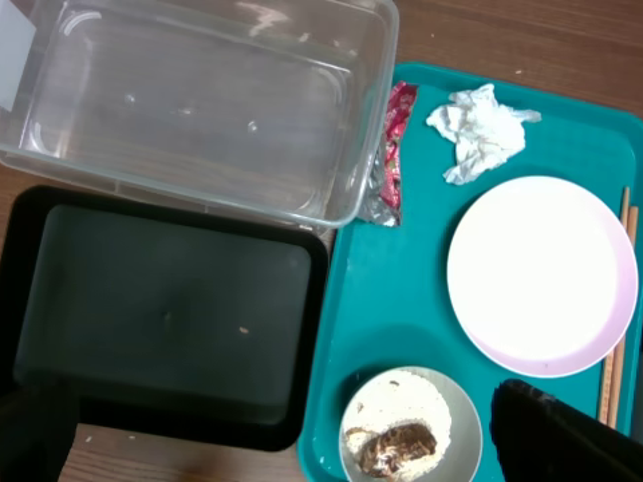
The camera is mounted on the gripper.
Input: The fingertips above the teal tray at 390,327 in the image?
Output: No.
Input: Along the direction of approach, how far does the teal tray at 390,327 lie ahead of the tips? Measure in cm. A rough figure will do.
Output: Roughly 26cm.
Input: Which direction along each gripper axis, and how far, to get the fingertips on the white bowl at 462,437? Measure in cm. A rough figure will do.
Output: Travel 15cm right, 25cm down and 20cm forward.
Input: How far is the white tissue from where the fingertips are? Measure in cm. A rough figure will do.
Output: Around 38cm to the white tissue.
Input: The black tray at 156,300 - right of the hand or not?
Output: No
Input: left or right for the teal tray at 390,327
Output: From what I can see, right.
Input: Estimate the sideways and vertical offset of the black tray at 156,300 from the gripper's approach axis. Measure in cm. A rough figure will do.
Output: Move the gripper 12cm left and 15cm down.
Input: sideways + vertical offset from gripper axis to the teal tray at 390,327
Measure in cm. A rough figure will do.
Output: Shift 10cm right and 18cm down.
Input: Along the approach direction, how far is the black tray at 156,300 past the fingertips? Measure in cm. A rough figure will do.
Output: 26cm in the pointing direction.
